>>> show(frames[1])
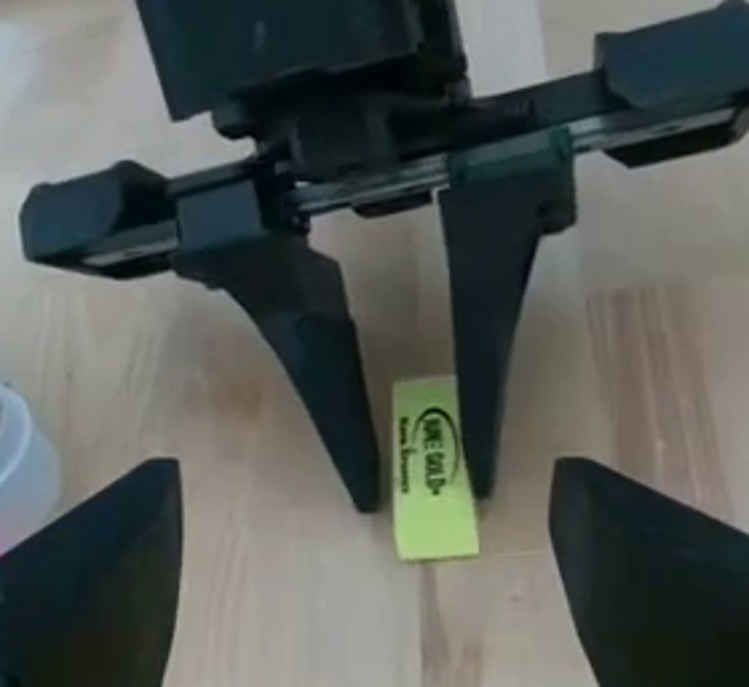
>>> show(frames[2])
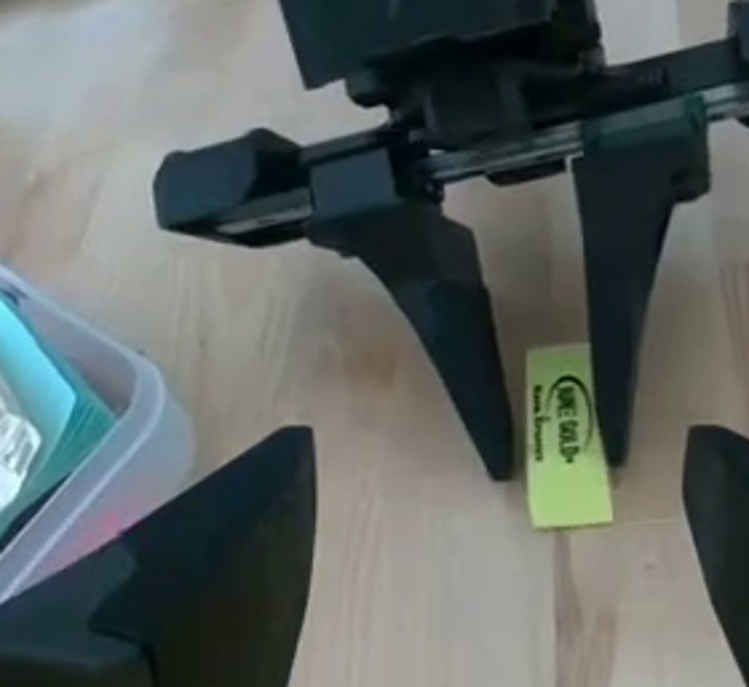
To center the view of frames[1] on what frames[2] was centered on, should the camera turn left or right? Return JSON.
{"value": "left"}
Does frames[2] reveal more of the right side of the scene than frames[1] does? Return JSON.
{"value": "no"}
